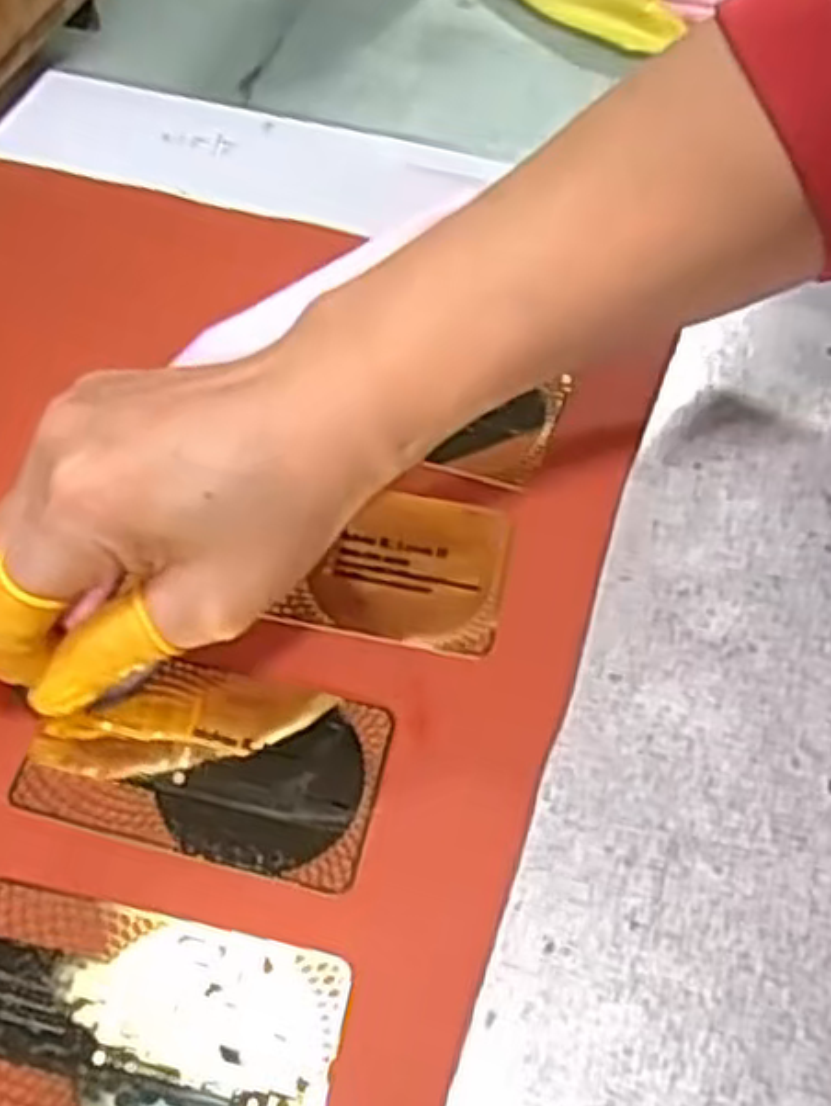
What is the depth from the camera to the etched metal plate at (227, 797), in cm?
29.4
